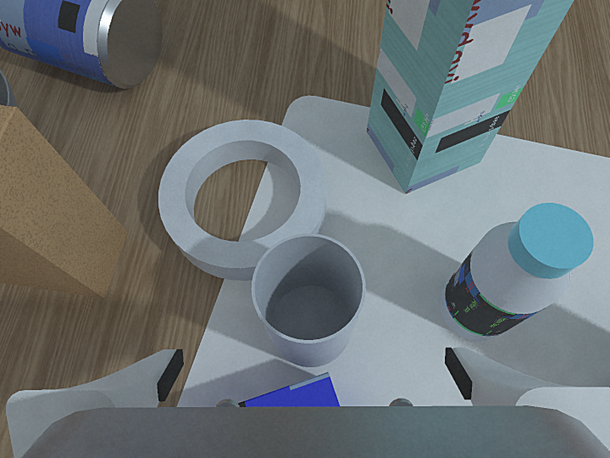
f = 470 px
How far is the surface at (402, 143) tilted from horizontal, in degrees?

90 degrees.

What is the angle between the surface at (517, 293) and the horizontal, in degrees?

68 degrees.

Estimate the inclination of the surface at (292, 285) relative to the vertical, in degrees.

2 degrees.

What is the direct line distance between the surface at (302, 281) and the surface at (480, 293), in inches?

4.2 inches.

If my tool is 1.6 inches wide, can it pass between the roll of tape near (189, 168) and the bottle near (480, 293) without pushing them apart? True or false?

True.

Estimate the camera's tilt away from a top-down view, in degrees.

25 degrees.

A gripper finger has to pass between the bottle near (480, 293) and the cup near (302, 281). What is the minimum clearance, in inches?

2.2 inches.

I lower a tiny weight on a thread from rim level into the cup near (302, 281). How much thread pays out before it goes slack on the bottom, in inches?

3.0 inches.

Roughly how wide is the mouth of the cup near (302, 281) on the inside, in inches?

2.0 inches.

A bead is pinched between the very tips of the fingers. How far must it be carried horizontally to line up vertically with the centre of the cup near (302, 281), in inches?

1.7 inches.

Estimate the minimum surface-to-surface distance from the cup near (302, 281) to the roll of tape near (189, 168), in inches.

0.6 inches.

